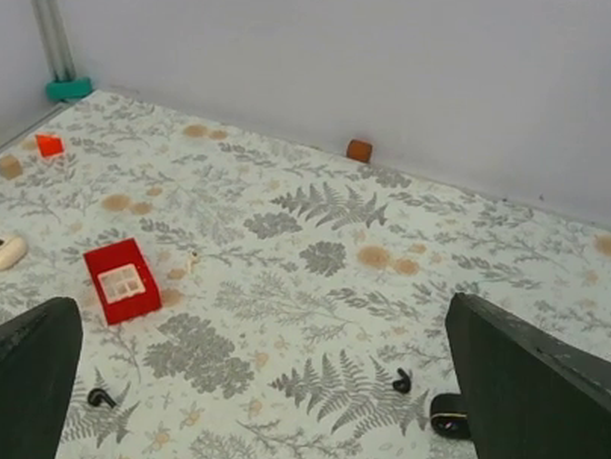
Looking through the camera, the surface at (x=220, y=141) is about 100 cm away.
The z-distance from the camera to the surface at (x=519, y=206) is 88 cm.
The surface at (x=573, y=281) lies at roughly 77 cm from the camera.
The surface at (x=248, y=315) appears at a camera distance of 73 cm.
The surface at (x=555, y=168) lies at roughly 86 cm from the camera.
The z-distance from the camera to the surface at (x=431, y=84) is 86 cm.
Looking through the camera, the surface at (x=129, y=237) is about 83 cm away.
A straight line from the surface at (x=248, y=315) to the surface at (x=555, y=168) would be 44 cm long.
